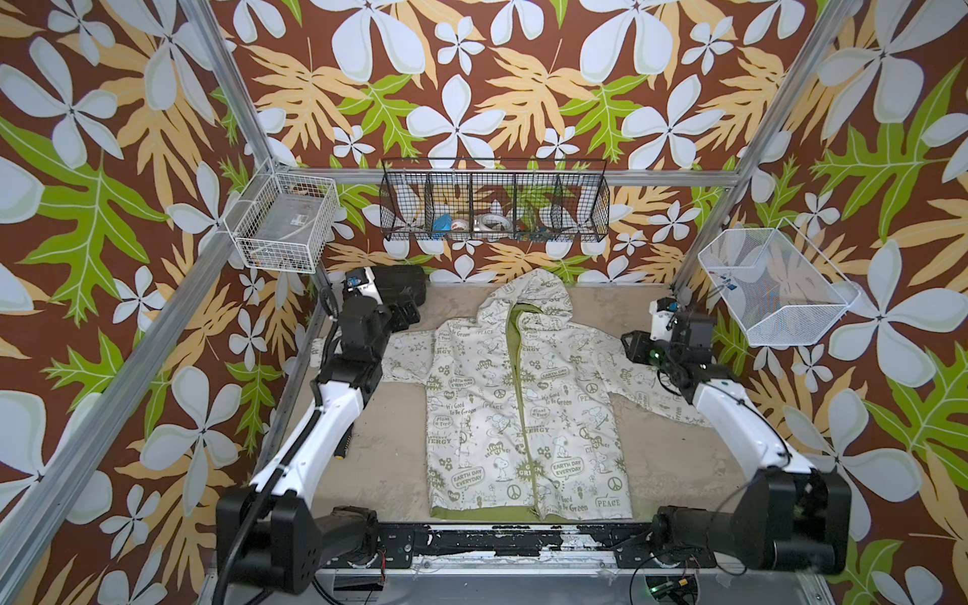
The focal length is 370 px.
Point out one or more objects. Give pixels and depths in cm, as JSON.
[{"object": "white mesh basket", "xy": [781, 290], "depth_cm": 83.0}, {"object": "larger tape roll", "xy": [502, 223], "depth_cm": 99.3}, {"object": "black wire shelf basket", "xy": [441, 198], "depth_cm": 97.7}, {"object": "white wire basket", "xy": [286, 223], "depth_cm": 87.3}, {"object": "blue object in basket", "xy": [444, 223], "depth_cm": 94.4}]
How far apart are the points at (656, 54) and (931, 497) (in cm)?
88.9
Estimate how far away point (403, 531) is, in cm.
77.3
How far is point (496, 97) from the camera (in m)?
0.825
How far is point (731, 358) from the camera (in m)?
1.010
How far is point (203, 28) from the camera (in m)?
0.704
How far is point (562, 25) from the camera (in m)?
0.724
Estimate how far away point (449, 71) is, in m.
0.784
